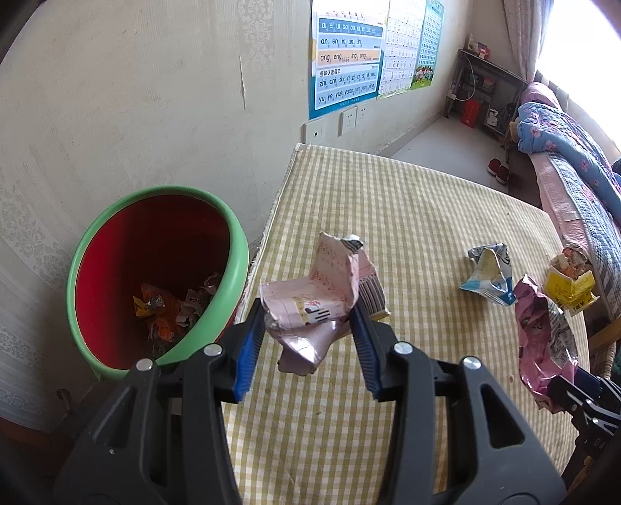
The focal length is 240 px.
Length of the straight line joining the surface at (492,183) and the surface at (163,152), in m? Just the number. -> 1.639
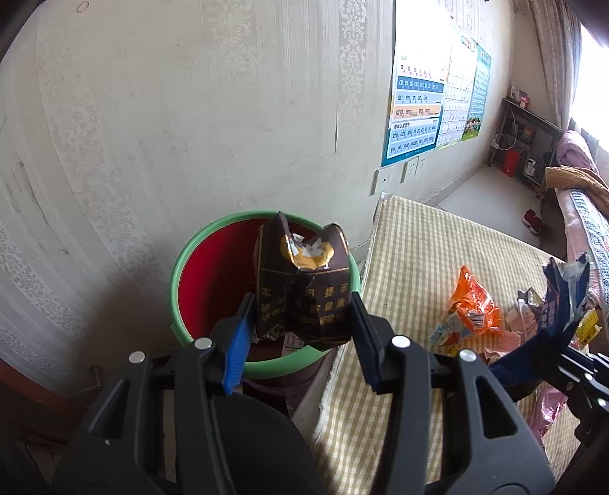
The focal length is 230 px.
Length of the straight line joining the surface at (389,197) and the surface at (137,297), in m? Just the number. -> 0.566
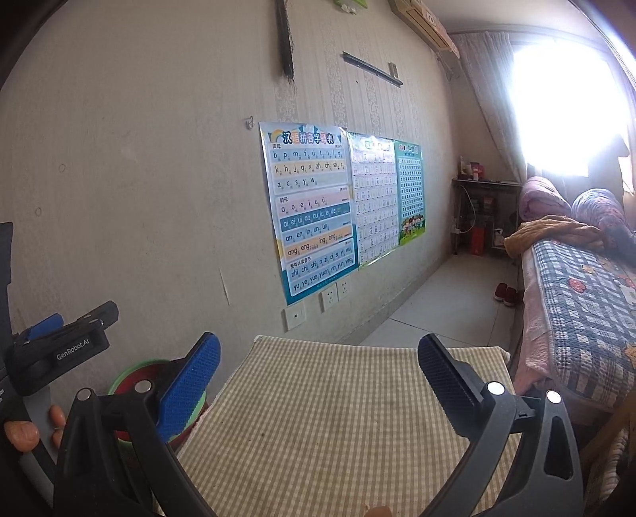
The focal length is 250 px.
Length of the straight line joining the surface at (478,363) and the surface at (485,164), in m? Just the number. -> 2.430
